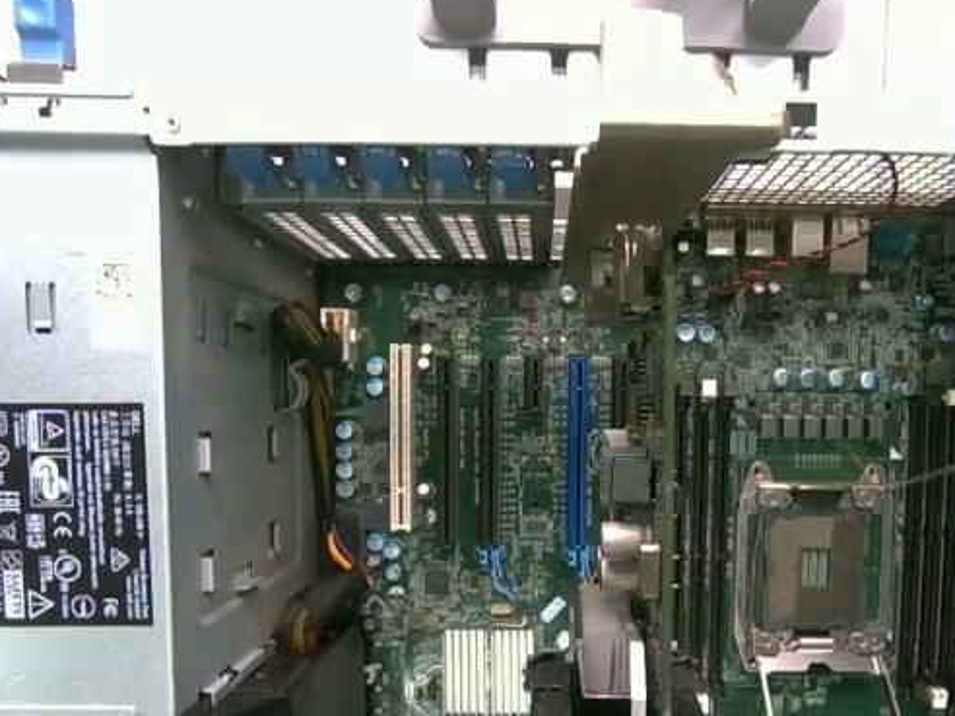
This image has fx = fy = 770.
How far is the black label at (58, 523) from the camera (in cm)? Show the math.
Actual size ≈ 6.3 cm
Edge pixels: (55, 404), (62, 623)
Apparent size = √((62 - 55)² + (623 - 404)²) = 219 px
Distance from the camera = focal length · actual size / apparent size = 770 · 6.3 / 219 = 22.2 cm
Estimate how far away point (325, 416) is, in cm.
34.9
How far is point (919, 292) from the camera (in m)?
0.365
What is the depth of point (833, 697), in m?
0.378
